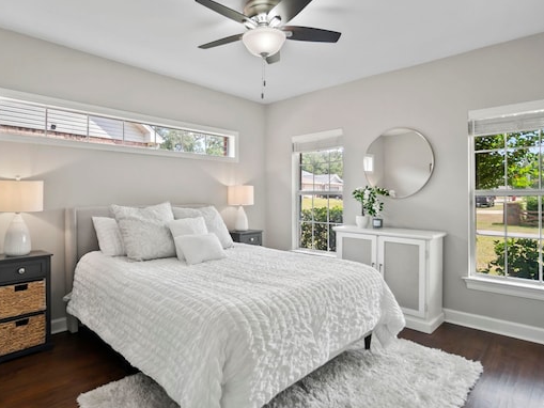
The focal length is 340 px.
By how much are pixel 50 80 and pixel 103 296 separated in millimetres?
2121

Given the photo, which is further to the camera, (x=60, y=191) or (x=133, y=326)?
(x=60, y=191)

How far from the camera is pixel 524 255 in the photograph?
3324mm

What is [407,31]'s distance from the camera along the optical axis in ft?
9.84

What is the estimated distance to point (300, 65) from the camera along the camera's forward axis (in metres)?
3.77

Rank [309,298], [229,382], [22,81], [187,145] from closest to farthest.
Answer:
1. [229,382]
2. [309,298]
3. [22,81]
4. [187,145]

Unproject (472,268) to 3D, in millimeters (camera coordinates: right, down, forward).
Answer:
(2025, 652, 3549)

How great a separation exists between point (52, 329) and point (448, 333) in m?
3.70

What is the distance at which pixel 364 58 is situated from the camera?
3584mm

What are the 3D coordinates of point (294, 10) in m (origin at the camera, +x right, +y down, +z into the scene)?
(0.14, -1.24, 2.19)

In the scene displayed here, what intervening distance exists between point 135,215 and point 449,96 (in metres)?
3.37

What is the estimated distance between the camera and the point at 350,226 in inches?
162

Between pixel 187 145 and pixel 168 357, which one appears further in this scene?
pixel 187 145

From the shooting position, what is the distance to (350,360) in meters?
2.65

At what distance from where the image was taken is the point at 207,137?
4.60 m

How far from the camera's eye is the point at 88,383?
2.32 m

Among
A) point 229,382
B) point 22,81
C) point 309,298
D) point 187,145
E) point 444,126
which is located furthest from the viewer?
point 187,145

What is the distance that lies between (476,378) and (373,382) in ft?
2.46

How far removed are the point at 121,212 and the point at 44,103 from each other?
47.8 inches

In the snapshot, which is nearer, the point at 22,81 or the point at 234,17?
the point at 234,17

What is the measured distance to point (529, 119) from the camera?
3.19 meters

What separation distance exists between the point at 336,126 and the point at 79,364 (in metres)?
3.75

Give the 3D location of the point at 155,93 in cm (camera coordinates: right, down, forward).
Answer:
(-136, -129, 395)
